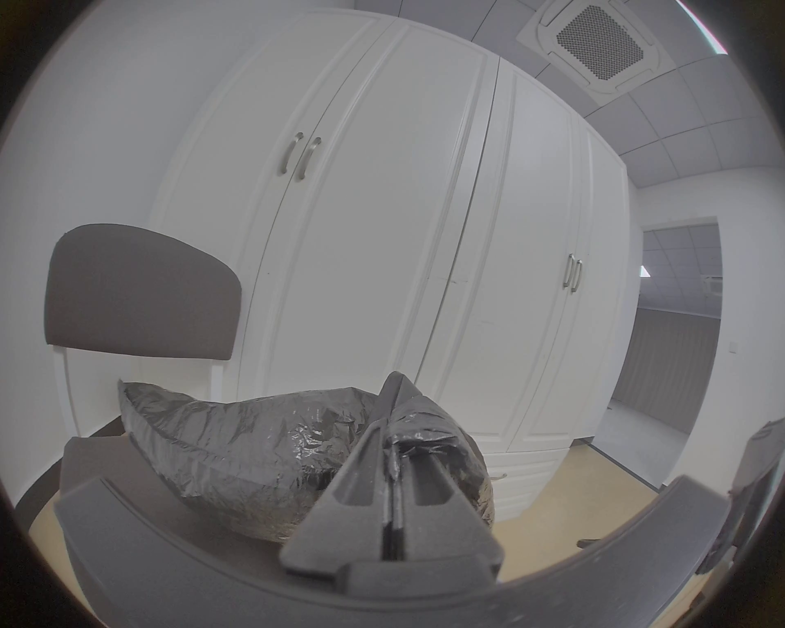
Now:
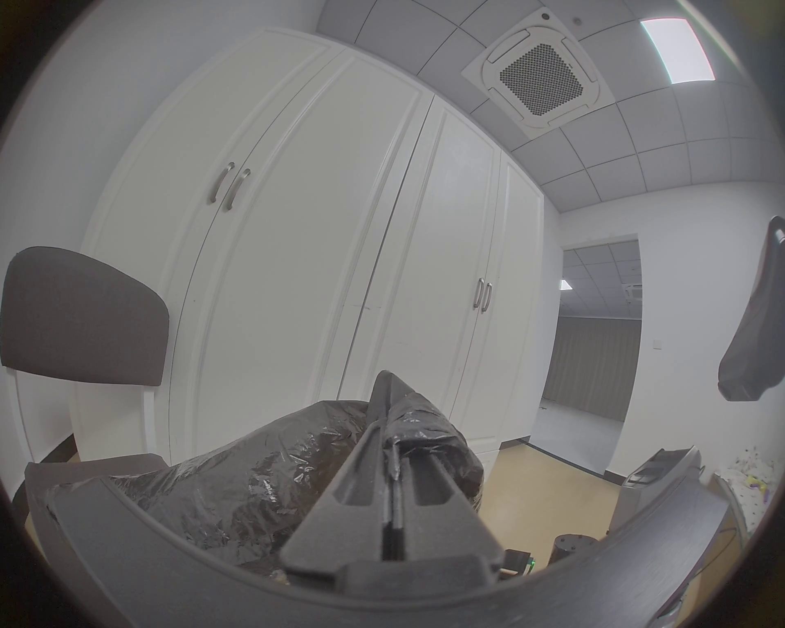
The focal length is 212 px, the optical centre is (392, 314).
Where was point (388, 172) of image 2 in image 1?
[467, 135]
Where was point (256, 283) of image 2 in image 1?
[334, 254]
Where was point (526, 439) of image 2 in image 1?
[589, 440]
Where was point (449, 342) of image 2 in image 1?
[536, 324]
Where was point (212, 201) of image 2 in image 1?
[283, 172]
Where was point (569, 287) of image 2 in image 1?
[648, 274]
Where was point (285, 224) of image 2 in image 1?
[363, 192]
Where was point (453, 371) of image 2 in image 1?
[537, 357]
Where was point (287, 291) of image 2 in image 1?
[368, 262]
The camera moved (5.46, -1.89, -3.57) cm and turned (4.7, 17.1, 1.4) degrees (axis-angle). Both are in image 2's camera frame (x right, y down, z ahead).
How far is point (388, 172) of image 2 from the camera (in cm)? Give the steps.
In image 1: (467, 135)
Lens distortion: too large to triangulate
Depth ≈ 53.2 cm
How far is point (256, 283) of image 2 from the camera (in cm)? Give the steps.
In image 1: (334, 254)
Lens distortion: too large to triangulate
Depth ≈ 40.9 cm
